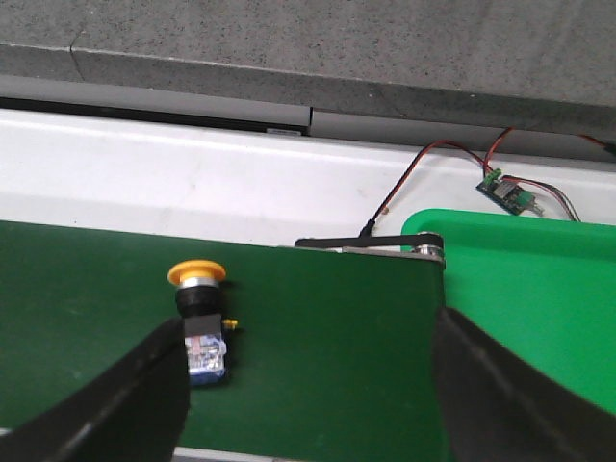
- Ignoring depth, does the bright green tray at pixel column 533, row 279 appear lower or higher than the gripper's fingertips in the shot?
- higher
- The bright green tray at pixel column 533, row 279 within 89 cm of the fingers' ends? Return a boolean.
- true
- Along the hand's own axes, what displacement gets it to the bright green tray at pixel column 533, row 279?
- right: 19.9 cm; down: 12.5 cm; forward: 27.2 cm
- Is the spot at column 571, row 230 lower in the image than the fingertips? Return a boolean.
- false
